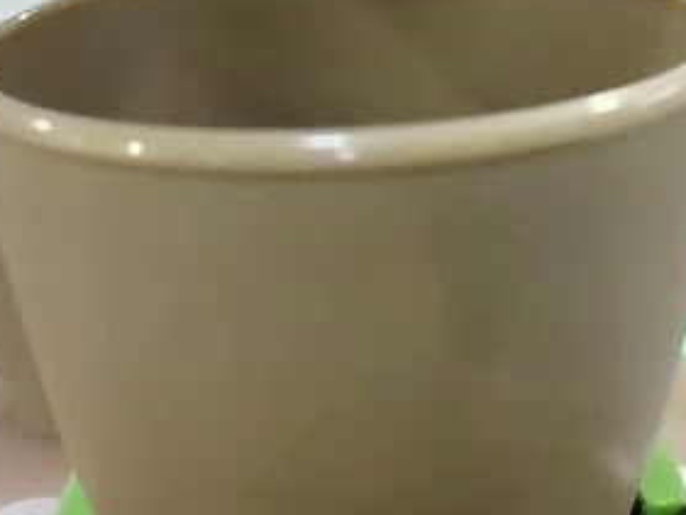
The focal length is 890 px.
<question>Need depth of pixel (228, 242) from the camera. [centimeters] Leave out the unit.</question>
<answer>6.0</answer>
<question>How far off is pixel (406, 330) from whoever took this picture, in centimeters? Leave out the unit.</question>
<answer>6.4</answer>
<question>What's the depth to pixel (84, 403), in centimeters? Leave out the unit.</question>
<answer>7.8</answer>
